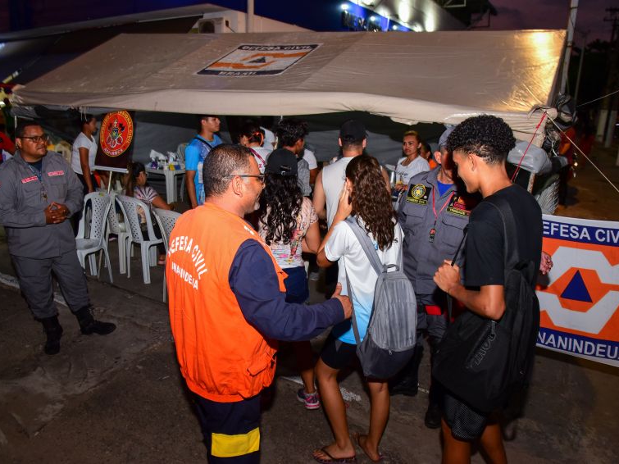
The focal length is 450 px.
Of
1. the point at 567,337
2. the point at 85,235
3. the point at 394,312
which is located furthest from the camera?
the point at 85,235

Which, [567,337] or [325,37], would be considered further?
[325,37]

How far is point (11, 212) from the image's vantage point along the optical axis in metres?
3.83

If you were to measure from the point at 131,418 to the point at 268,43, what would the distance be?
4.97 m

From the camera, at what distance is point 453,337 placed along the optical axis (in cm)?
216

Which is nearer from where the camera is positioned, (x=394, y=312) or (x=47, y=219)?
(x=394, y=312)

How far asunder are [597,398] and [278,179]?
10.4 feet

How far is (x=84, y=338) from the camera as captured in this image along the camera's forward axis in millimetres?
4412

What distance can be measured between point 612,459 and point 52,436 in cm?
387

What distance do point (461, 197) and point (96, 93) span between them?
504 centimetres

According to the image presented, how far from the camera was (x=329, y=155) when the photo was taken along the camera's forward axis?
24.1 ft

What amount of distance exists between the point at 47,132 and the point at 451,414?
901 centimetres

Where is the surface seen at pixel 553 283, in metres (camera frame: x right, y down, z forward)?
(1.92, 0.40, 3.51)

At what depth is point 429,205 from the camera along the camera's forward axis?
3.17 meters

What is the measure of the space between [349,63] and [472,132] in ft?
11.4

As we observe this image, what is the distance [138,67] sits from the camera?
6.35 meters

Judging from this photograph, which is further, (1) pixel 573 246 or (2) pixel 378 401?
(1) pixel 573 246

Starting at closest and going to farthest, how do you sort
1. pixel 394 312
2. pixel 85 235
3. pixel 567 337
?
1. pixel 394 312
2. pixel 567 337
3. pixel 85 235

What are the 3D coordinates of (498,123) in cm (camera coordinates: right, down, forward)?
(85, -49, 203)

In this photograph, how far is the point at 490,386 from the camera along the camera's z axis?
203 centimetres

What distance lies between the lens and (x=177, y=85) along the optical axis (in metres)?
5.34

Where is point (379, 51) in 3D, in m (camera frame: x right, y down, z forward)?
(0.84, -2.18, 5.39)

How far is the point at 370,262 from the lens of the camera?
258cm
